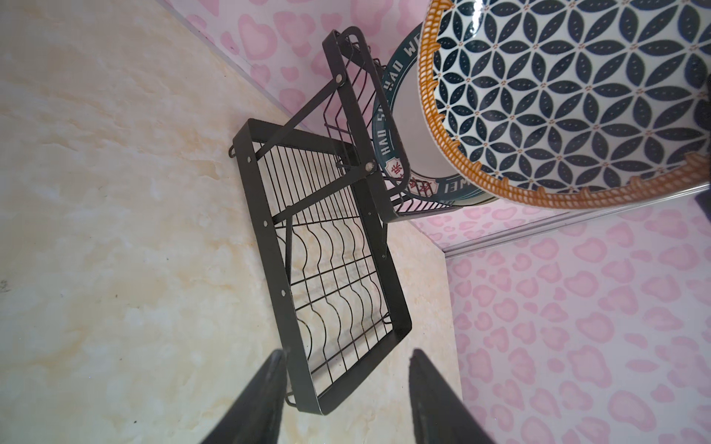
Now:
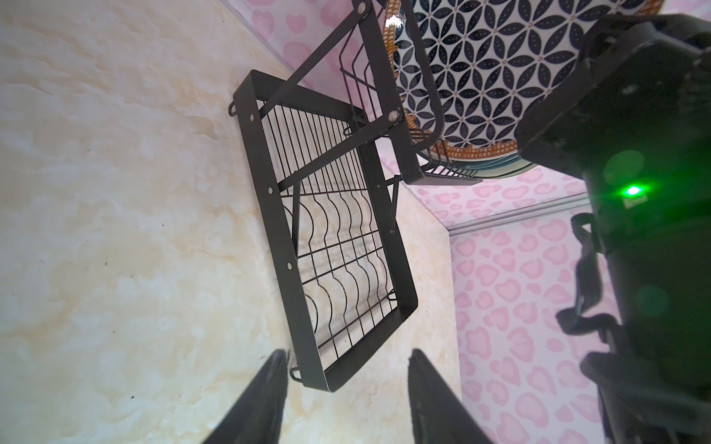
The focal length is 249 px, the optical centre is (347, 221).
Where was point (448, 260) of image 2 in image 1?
[445, 281]
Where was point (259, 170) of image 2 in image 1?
[255, 206]
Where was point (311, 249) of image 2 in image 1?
[305, 275]
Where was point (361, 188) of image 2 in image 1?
[354, 216]
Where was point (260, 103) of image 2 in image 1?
[257, 146]
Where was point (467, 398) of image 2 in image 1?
hidden
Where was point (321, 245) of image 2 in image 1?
[315, 271]
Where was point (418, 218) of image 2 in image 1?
[412, 242]
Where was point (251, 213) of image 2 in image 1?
[248, 244]
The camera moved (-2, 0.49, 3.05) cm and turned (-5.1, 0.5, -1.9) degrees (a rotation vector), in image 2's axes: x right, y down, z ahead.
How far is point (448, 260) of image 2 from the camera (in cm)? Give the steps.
In image 1: (445, 281)
Lens distortion: small
With the camera's turn undone = (445, 281) rotated by (5.1, -0.5, 1.9) degrees = (439, 261)
Disparity in x = 439 - 448 = -9 px, too small to triangulate
Estimated depth ~ 88.1 cm
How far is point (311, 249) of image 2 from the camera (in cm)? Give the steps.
In image 1: (305, 275)
Lens distortion: small
With the camera's turn undone = (305, 275) rotated by (5.1, -0.5, 1.9) degrees = (302, 251)
Disparity in x = 302 - 311 = -9 px, too small to triangulate
Estimated depth ~ 41.8 cm
